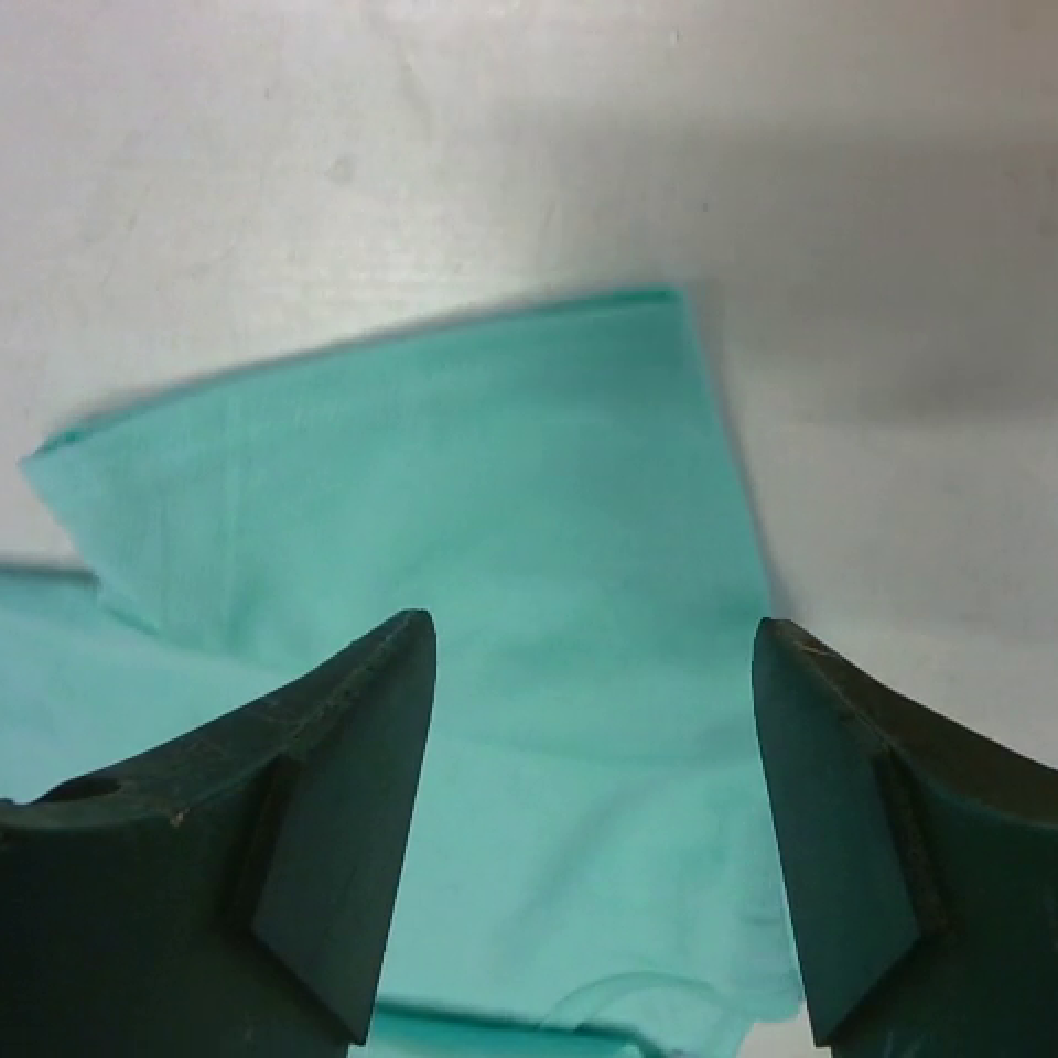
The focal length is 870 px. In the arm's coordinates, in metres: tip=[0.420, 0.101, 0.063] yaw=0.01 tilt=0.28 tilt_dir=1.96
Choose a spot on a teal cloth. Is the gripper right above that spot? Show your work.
Teal cloth: at (516, 474)
Spot straight below the gripper: (620, 477)
Error right in the image ≈ -0.023 m
Error up in the image ≈ -0.001 m
Image right, in the arm's axes = (cos(yaw), sin(yaw)) = (cos(0.01), sin(0.01)) = (1.000, 0.010)
Image up, in the arm's axes = (-sin(yaw), cos(yaw)) = (-0.010, 1.000)
Move = error right × image right + error up × image up = -0.023 × (1.000, 0.010) + (-0.001) × (-0.010, 1.000) = (-0.023, -0.001) m
New position = tip + move = (0.420, 0.101) + (-0.023, -0.001) = (0.397, 0.100) m
Distance to move = √((-0.023)² + (-0.001)²) = 0.023 m
Lined up (within 0.02 m)? 0.023 ≥ 0.02, so no
